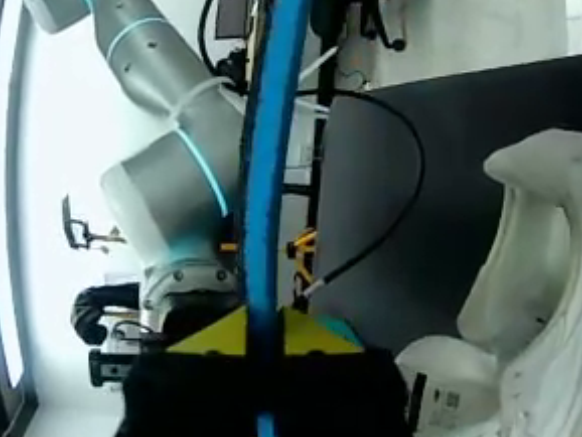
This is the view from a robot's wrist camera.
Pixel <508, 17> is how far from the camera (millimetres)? 1279 mm
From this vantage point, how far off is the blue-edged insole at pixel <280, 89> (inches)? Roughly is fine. 4 in
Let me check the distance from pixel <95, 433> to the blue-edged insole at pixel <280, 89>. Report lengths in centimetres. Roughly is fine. 419 cm
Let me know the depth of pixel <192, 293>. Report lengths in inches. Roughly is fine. 11 in
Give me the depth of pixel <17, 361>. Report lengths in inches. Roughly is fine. 115 in
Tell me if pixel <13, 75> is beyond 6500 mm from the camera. No
